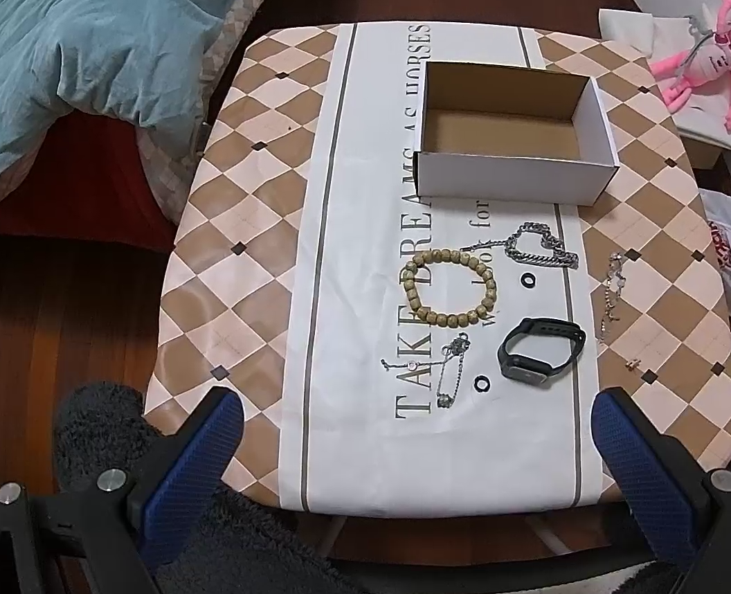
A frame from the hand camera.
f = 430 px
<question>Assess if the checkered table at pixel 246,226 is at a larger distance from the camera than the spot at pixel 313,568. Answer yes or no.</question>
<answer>Yes</answer>
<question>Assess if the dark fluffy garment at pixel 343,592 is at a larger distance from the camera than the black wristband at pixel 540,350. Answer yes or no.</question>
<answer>No</answer>
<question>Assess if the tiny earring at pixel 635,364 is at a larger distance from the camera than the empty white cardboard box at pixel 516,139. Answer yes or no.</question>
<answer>No</answer>
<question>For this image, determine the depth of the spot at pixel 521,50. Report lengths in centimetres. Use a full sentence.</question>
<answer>The spot at pixel 521,50 appears at a camera distance of 45.0 centimetres.</answer>
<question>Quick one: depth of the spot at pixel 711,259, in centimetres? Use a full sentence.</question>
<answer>The camera is separated from the spot at pixel 711,259 by 33.3 centimetres.</answer>
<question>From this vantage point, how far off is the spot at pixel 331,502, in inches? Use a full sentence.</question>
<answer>The camera sees the spot at pixel 331,502 at a depth of 12.5 inches.</answer>
